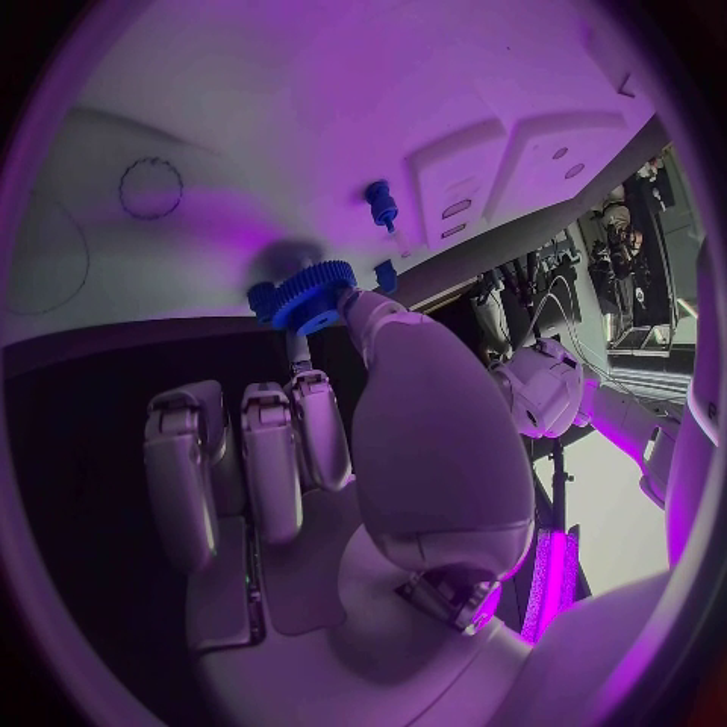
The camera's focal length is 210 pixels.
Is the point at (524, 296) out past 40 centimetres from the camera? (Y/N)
Y

